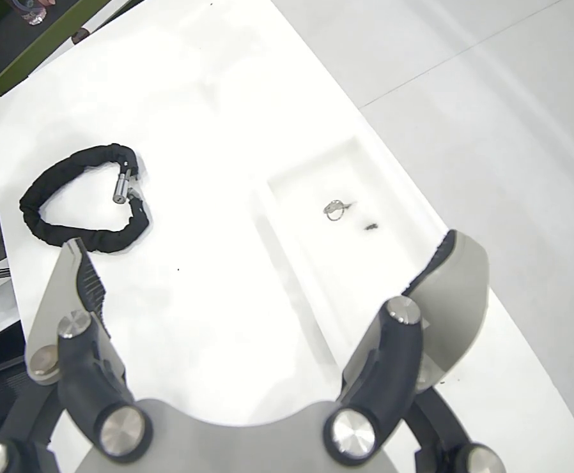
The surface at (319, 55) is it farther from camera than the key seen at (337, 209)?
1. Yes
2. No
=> 1
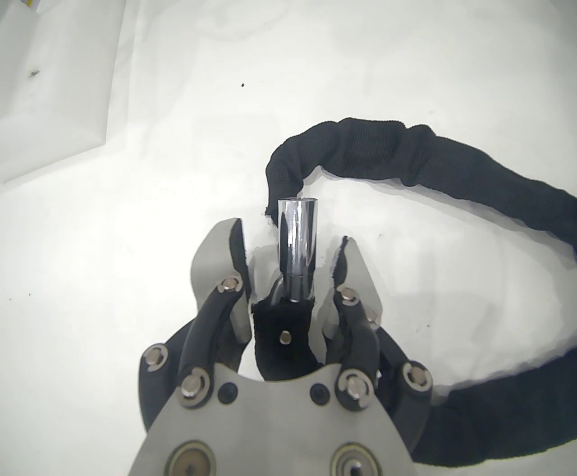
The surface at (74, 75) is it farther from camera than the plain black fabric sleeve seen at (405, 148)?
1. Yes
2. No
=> 1
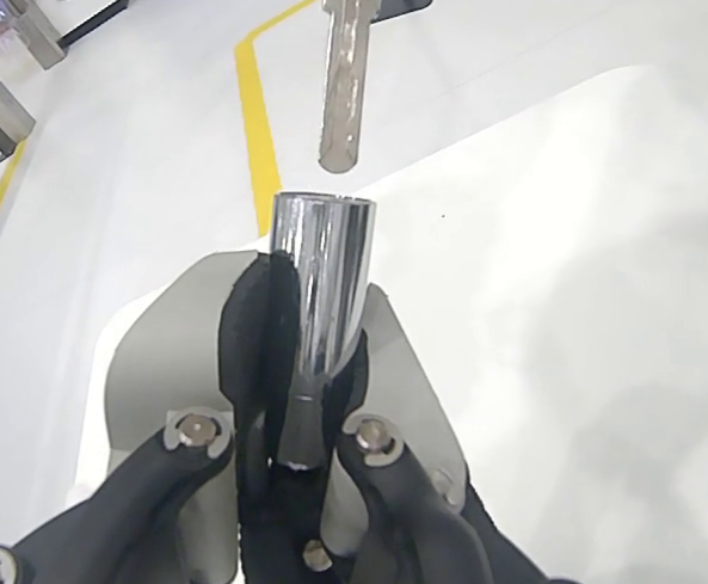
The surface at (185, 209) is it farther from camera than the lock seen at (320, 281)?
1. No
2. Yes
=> 2
